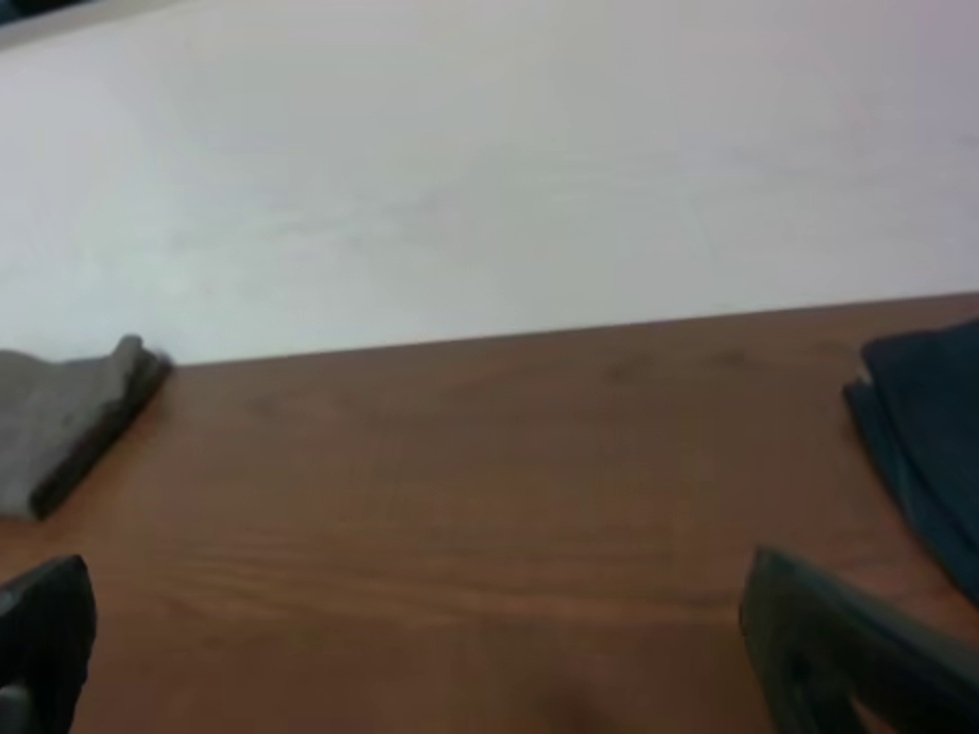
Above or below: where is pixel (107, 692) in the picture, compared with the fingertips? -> In the picture, pixel (107, 692) is below the fingertips.
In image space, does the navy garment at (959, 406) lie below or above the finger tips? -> The navy garment at (959, 406) appears above the finger tips in the image.
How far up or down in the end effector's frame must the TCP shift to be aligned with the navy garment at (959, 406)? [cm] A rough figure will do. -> It's 11 centimeters down in the gripper's frame.
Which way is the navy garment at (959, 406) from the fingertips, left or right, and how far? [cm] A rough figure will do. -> It comes to 32 centimeters right.
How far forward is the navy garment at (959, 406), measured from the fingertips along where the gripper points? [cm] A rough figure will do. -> About 27 centimeters.
